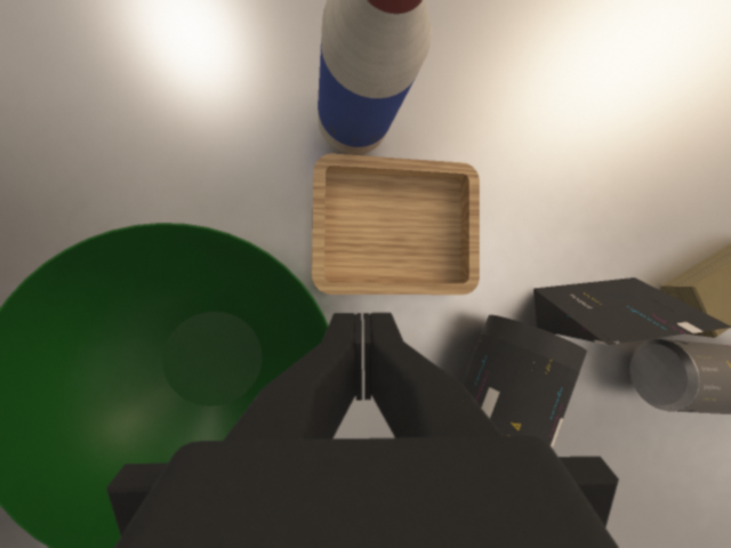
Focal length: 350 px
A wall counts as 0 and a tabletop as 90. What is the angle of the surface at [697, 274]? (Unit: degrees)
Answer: 1
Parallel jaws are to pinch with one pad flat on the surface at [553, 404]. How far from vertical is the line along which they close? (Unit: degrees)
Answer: 11
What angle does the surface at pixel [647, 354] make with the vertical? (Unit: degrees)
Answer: 0
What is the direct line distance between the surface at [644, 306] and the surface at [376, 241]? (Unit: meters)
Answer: 0.201
